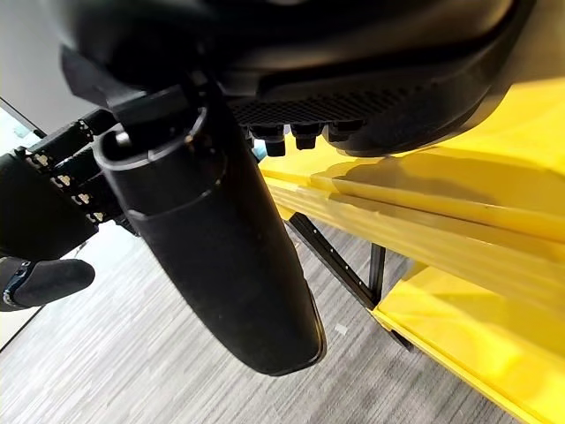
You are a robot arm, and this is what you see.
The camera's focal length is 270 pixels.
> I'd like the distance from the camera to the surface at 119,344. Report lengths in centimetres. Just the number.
146.7
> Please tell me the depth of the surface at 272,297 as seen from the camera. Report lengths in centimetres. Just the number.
6.7
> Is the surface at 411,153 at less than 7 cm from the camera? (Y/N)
N
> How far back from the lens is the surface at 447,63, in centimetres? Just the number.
5.3
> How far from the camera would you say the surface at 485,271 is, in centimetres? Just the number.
12.4
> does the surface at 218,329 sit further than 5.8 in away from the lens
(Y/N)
N
